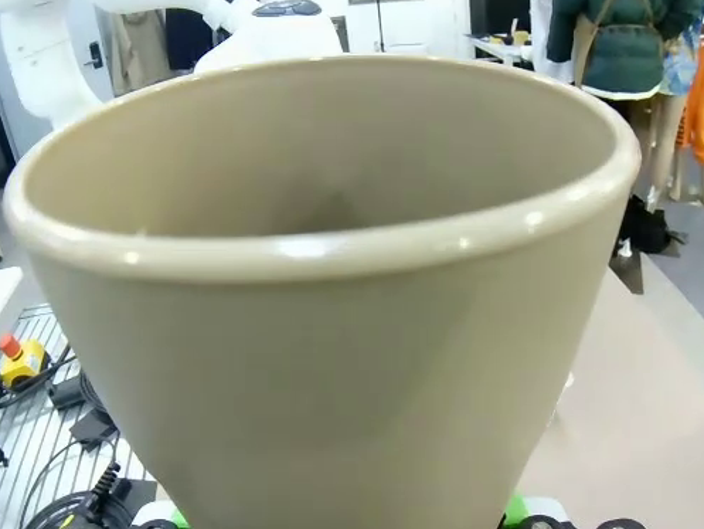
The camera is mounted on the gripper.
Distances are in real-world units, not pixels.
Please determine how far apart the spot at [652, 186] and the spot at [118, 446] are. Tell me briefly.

7.6ft or so.

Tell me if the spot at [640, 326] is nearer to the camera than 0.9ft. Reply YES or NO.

NO

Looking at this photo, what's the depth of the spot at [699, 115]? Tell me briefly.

Roughly 7.2ft from the viewpoint.

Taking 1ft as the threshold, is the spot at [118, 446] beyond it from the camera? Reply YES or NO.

YES

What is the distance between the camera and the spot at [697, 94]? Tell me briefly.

About 7.0ft.

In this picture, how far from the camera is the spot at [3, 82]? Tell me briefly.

Around 10.3ft.

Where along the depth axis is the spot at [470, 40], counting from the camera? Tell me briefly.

10.4ft or so.

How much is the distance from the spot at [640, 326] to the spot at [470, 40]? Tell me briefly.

Around 10.1ft, point to point.

